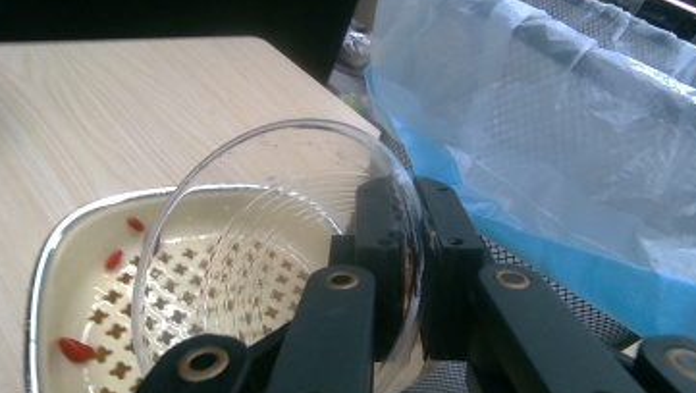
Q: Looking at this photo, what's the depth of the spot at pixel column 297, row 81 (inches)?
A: 24.8 inches
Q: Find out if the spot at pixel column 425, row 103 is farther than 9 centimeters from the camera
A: Yep
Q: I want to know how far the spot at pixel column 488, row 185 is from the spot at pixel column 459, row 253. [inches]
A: 3.7 inches
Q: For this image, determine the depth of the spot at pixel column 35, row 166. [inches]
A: 14.6 inches
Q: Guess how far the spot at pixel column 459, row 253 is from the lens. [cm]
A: 7.7 centimeters
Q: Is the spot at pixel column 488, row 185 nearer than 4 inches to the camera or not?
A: Nope
